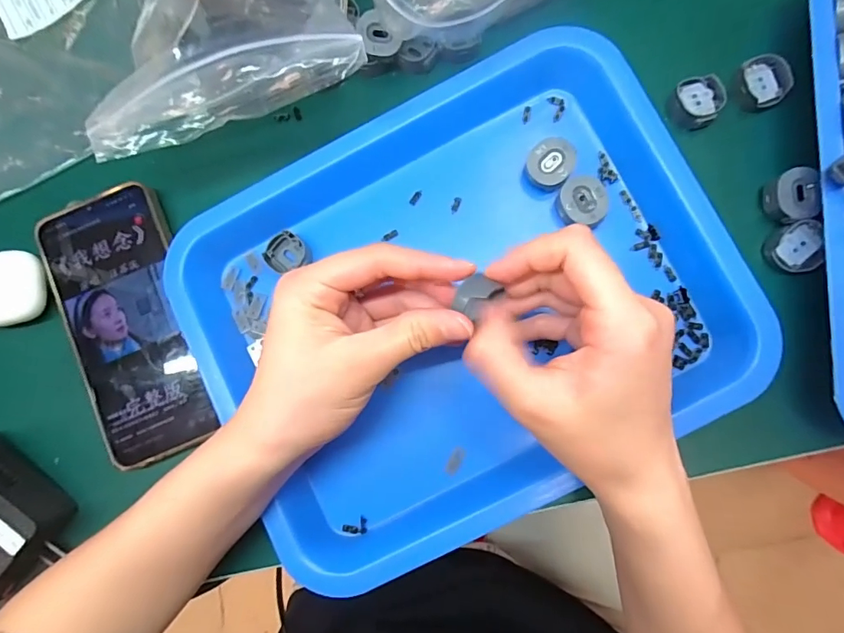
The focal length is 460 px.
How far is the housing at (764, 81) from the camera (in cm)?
26.7
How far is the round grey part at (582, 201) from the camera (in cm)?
26.0
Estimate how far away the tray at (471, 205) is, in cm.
25.8
